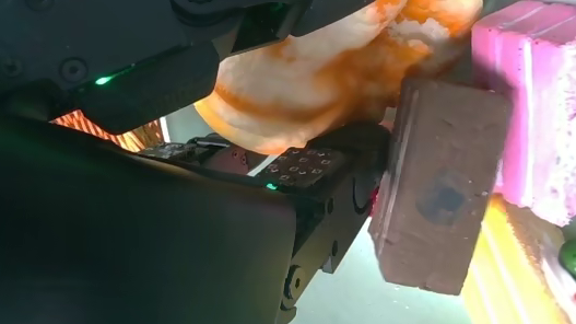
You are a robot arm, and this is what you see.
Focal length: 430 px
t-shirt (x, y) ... Not visible
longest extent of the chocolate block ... 2.5 in
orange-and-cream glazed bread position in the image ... (329, 64)
